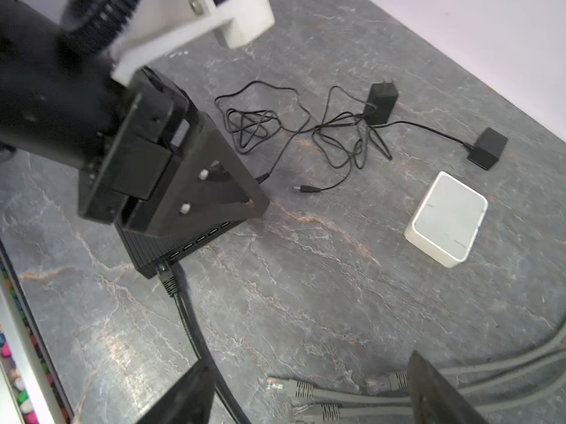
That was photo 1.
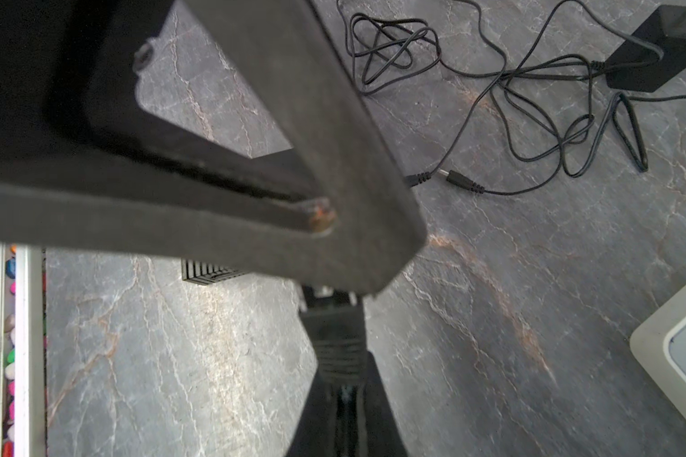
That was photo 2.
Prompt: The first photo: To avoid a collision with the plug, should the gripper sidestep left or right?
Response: Right.

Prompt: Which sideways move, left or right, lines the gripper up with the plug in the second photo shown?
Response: Right.

